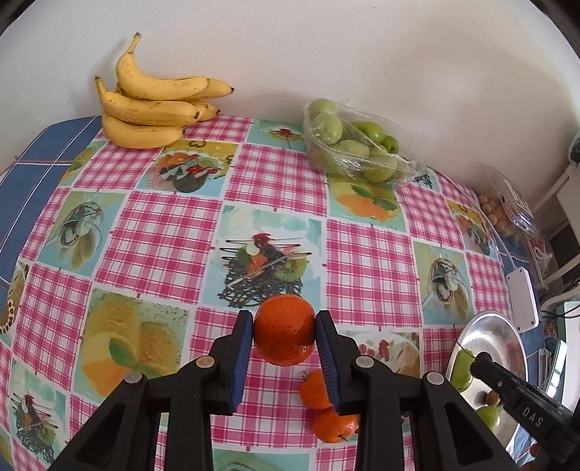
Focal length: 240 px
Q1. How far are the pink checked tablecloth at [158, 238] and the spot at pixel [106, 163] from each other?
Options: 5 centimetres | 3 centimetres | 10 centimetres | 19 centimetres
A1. 19 centimetres

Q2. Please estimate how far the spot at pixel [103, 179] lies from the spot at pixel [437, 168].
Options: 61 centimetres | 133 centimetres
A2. 61 centimetres

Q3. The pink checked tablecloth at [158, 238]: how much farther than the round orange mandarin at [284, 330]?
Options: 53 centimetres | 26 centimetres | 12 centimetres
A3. 12 centimetres

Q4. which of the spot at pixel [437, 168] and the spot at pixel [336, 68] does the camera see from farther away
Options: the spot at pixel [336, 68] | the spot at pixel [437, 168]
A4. the spot at pixel [437, 168]

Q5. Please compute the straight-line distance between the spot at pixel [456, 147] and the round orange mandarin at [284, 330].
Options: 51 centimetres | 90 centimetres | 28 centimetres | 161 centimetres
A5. 51 centimetres

